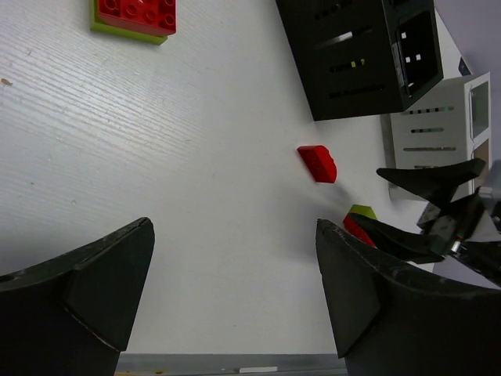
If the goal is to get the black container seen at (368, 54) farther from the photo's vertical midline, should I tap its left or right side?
left
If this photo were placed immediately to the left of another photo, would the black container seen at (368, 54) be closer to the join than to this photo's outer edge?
yes
